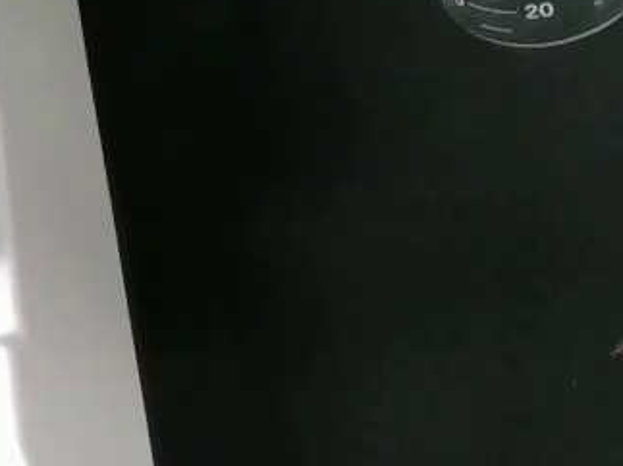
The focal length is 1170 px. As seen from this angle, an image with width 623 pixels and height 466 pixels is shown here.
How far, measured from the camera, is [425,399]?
8.54 inches

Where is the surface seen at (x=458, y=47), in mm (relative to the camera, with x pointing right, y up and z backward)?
(32, 40, -257)

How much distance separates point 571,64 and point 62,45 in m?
0.109

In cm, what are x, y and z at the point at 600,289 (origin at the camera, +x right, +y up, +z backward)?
(5.4, -1.1, -21.8)

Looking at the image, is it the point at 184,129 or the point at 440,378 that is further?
the point at 184,129

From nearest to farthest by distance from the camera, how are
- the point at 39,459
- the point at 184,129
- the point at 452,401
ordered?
1. the point at 39,459
2. the point at 452,401
3. the point at 184,129

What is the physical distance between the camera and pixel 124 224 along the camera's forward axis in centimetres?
25.8

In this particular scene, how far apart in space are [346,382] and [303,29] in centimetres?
9.0

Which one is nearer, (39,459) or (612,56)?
(39,459)

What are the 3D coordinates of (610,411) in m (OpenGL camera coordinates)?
(0.053, -0.032, -0.206)

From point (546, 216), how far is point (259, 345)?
0.062 m

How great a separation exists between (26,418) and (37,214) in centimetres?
4.5

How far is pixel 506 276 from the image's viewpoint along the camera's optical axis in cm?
22.5

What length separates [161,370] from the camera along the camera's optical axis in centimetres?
23.7

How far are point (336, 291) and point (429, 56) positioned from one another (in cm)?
5.9

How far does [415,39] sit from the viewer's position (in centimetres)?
26.1

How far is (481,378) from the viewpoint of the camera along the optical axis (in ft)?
0.709

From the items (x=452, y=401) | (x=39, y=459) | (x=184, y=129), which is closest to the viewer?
(x=39, y=459)

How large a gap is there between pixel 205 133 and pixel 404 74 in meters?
0.046

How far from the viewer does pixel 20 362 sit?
17.6 centimetres

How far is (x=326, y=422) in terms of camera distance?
220 mm

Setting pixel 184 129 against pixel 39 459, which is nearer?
pixel 39 459

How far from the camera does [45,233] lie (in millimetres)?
204
